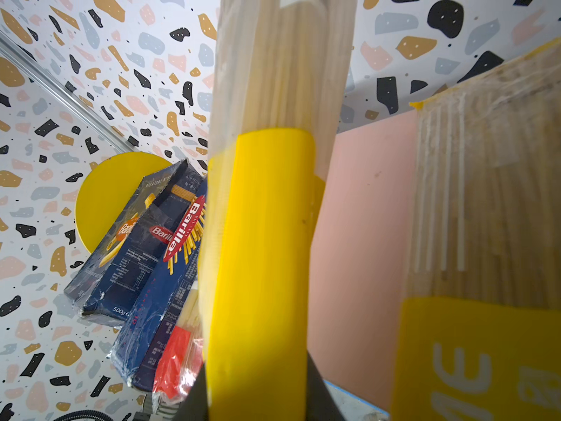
Operator: In this image, is the spot at (153, 188) over 400 millimeters away from the camera?
Robot: no
Operator: How far is the spot at (340, 366) from me, looking through this camera? Answer in mm.
Robot: 128
Operator: Under 50 millimeters from the camera, the spot at (477, 227)?
Robot: no
Operator: Given the spot at (31, 20) and the spot at (155, 176), return the one farther from the camera.
Robot: spot at (31, 20)
Operator: Based on this photo, what's the distance between the spot at (521, 122) and the spot at (477, 227)? Answer in mm.
Robot: 57
Operator: Camera distance of the spot at (521, 122)? Answer in mm.
Robot: 125
Operator: Give me the range from the camera to the spot at (527, 310). Answer in mm.
Robot: 88
